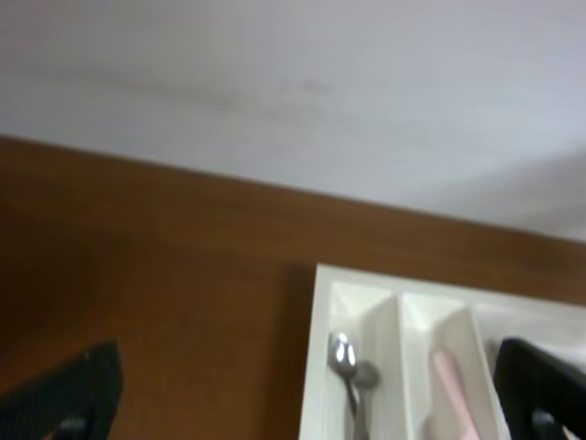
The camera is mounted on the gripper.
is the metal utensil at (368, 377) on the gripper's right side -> Yes
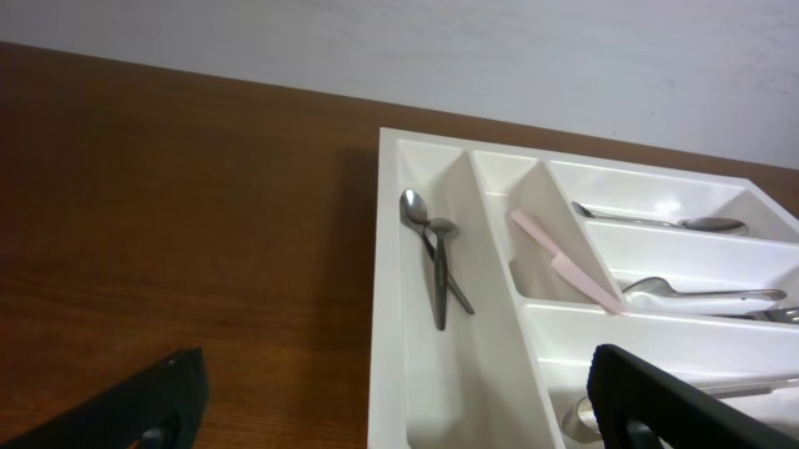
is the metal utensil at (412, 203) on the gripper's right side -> Yes
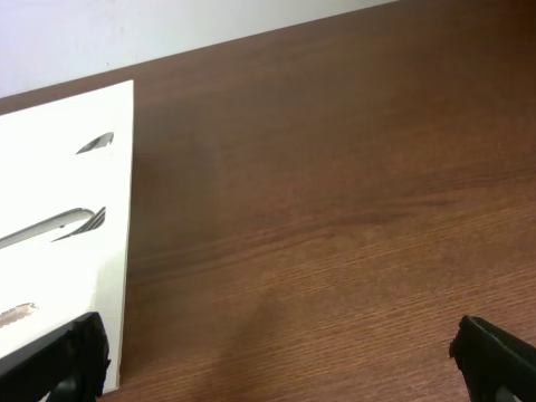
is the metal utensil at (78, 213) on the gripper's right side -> No
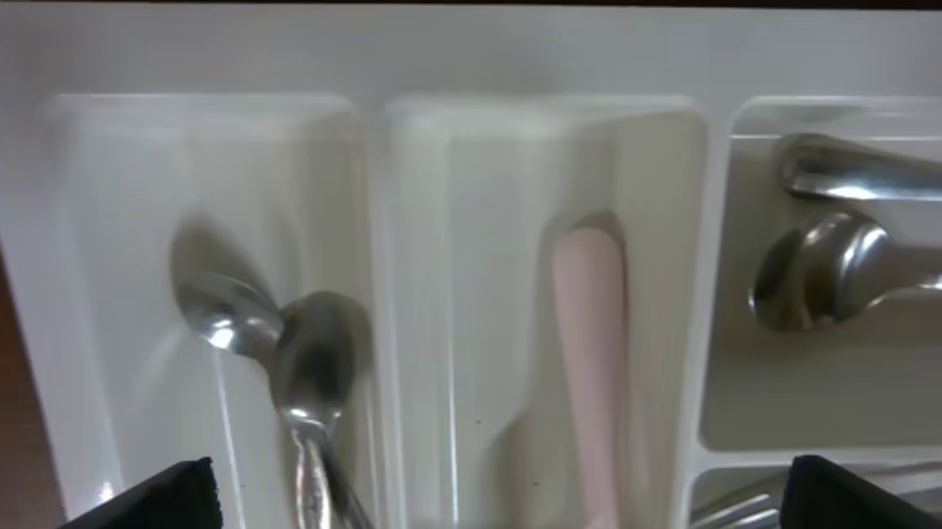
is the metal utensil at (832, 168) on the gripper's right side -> Yes
